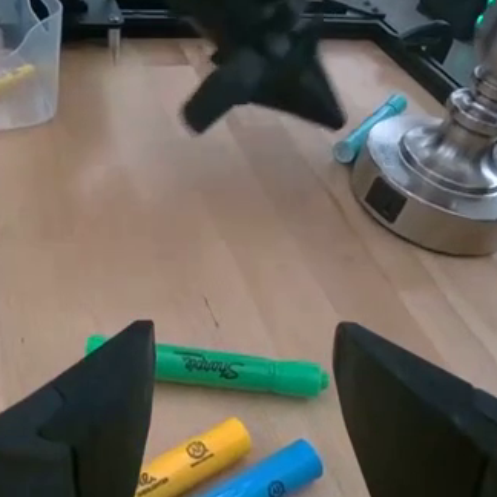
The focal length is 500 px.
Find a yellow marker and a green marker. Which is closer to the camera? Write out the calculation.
Yellow marker: pixel (217, 448), depth ≈ 21.9 cm
Green marker: pixel (195, 367), depth ≈ 24.4 cm
Depths: 21.9 < 24.4
Closer: yellow marker
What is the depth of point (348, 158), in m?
0.40
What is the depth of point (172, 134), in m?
0.41
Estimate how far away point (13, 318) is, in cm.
26.7
